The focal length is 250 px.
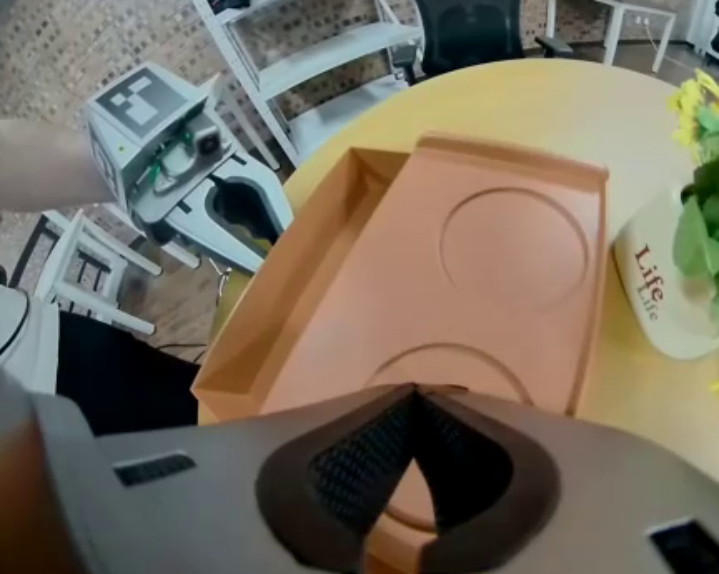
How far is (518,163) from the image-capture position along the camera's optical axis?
0.118m

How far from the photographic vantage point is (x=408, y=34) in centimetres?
81.7

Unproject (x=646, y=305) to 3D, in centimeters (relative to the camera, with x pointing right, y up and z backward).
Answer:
(17.6, -1.8, -9.5)

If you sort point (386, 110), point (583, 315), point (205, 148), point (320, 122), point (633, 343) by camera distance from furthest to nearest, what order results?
point (320, 122), point (386, 110), point (205, 148), point (633, 343), point (583, 315)

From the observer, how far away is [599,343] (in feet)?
0.382

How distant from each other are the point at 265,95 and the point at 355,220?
3.911 feet

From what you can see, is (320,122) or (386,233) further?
(320,122)

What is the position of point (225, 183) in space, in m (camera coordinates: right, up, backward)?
(-0.120, 0.086, -0.203)

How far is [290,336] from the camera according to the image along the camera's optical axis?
0.208 metres

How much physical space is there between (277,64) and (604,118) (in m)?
1.779

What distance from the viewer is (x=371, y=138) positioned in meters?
0.286

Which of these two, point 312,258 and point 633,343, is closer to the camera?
point 633,343

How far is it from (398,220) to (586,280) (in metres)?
0.100

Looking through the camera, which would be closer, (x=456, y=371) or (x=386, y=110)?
(x=456, y=371)

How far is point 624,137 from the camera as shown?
148 mm

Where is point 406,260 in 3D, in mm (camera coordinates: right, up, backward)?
(23, 13, -123)

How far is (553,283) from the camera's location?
0.292 feet

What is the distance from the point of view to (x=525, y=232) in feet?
0.338

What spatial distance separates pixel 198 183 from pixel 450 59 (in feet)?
3.699

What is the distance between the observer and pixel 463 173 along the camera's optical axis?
0.428ft

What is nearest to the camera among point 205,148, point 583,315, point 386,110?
point 583,315

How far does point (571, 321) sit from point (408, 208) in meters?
0.101

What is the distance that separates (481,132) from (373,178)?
5.46 inches
